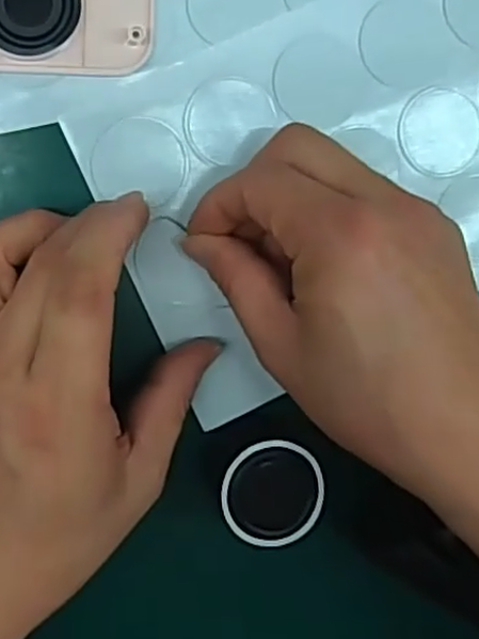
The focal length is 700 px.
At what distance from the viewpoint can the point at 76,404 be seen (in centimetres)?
21.8

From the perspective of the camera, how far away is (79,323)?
0.707 feet

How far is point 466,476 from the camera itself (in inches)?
9.05

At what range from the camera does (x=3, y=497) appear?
0.224 meters

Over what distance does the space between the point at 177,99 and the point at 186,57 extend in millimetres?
18

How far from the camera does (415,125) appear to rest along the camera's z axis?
0.301m

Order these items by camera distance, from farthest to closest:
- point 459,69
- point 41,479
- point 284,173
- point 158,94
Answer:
point 459,69 > point 158,94 > point 284,173 > point 41,479

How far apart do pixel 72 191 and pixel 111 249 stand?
5.8cm

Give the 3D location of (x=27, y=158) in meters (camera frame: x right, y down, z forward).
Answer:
(-0.083, -0.063, 0.262)

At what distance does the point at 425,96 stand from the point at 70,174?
6.05 inches

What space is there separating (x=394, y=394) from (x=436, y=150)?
130 millimetres

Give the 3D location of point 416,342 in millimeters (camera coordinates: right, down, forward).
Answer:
(52, 5, 222)

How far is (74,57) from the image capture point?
0.834 ft

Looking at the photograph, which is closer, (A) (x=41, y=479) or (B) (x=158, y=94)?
(A) (x=41, y=479)

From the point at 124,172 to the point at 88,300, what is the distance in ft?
0.252

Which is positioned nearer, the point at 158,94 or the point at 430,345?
the point at 430,345

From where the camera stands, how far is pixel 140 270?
281mm

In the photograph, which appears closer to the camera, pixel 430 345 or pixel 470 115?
pixel 430 345

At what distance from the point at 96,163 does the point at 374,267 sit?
0.384 ft

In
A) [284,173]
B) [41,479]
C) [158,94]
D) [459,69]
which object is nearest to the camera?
[41,479]

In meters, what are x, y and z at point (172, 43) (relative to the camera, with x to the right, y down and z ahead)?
(-0.026, -0.110, 0.266)

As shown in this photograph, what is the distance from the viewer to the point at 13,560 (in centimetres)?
23.5

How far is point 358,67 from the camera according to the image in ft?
0.945
